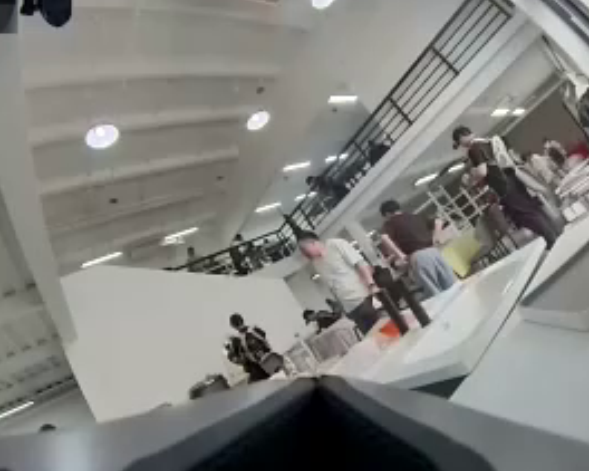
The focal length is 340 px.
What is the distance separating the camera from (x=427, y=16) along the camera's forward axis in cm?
455.1

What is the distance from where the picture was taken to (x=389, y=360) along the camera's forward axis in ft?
3.105

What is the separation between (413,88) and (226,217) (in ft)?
15.664

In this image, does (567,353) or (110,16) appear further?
(110,16)

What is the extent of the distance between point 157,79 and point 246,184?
3.137m

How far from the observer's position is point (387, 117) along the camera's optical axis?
18.316 feet

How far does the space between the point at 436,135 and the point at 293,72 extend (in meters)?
2.942

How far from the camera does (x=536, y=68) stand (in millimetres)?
4119

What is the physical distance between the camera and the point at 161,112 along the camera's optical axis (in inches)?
200.90

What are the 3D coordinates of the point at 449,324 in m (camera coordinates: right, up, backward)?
(0.451, -0.267, -0.918)

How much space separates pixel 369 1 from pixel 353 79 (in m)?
1.410

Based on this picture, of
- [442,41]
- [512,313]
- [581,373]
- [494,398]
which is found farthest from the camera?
[442,41]

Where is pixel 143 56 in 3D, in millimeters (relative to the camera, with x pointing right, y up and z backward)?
(-2119, 2438, -4112)

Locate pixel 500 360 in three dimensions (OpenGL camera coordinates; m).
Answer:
(0.370, -0.232, -0.533)

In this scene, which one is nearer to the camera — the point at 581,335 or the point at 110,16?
the point at 581,335

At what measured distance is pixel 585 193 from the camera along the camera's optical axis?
297.7 centimetres

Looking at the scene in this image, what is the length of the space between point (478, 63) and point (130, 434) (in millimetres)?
5642

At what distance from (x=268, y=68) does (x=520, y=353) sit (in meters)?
6.077

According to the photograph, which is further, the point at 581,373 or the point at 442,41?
the point at 442,41

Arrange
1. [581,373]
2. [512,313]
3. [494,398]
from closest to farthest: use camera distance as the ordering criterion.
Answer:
[581,373]
[494,398]
[512,313]

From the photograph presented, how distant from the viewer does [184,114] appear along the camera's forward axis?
17.500ft

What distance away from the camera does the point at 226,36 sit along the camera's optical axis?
457.5 cm

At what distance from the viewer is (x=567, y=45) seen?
281.8cm
